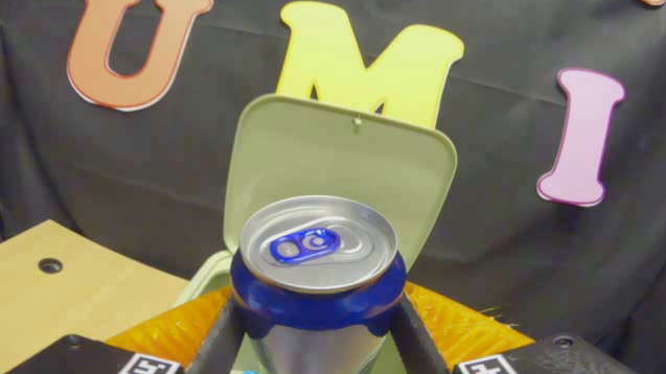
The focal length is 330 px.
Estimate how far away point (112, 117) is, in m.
0.578
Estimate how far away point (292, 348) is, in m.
0.100
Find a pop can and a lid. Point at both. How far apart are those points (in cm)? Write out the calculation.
Pop can: at (315, 266), depth ≈ 10.1 cm
Lid: at (315, 149), depth ≈ 27.9 cm
Difference in the image plane ≈ 3.7 cm
Depth difference = 27.9 − 10.1 = 17.8 cm
Distance = √(difference in the image plane² + depth difference²) = √(3.7² + 17.8²) = 18.2 cm
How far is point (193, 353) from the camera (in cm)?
7.7
